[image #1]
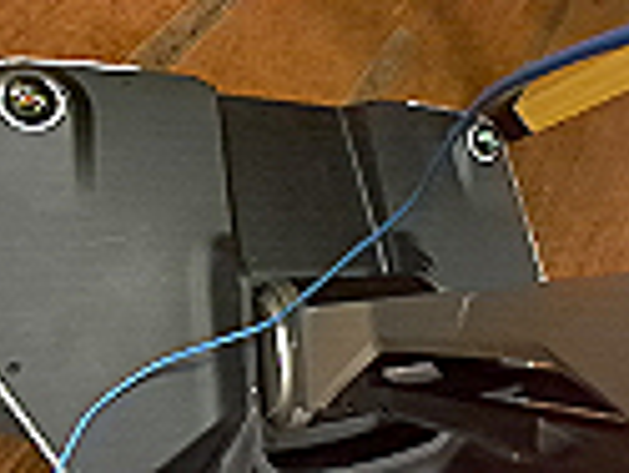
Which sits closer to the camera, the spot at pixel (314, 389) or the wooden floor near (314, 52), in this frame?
The spot at pixel (314, 389).

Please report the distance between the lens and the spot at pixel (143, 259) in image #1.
416 millimetres.

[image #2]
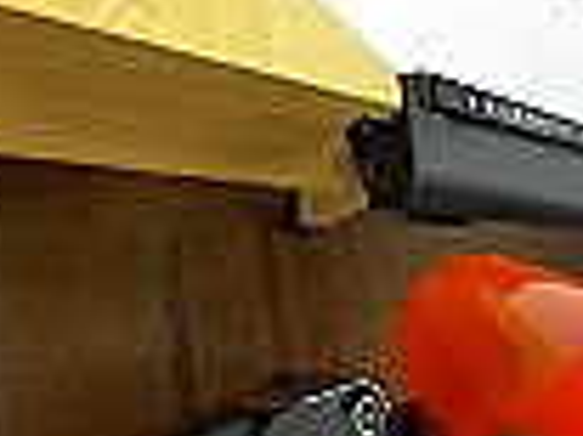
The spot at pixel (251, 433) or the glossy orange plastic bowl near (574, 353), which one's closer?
The glossy orange plastic bowl near (574, 353).

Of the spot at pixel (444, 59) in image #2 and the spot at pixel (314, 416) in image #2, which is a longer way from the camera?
The spot at pixel (314, 416) in image #2.

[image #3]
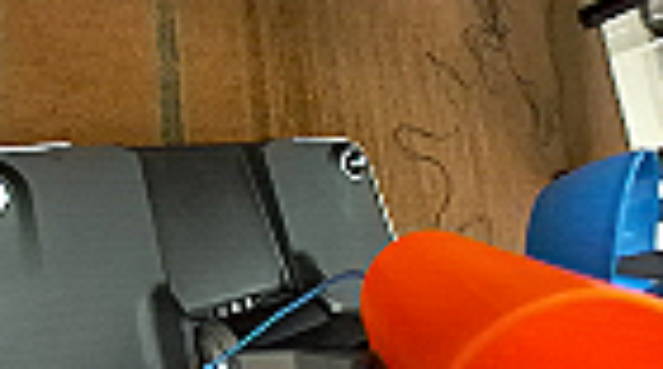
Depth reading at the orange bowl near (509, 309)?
104 millimetres.

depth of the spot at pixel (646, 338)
111 millimetres.

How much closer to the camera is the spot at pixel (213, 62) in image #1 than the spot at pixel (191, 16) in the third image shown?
129 millimetres.

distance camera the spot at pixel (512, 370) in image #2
129 millimetres.

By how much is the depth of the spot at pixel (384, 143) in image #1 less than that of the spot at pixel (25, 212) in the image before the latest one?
272 millimetres.

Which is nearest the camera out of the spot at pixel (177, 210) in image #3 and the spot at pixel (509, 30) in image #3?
The spot at pixel (177, 210) in image #3.

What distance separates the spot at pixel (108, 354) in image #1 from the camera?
383 millimetres.

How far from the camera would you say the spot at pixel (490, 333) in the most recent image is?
104 millimetres.

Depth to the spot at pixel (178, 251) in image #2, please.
963 millimetres.

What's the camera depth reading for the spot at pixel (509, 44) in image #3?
2002 millimetres.

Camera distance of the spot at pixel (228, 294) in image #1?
427 millimetres.

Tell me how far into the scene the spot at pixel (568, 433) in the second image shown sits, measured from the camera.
115 millimetres.

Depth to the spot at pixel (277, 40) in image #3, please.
1097 millimetres.

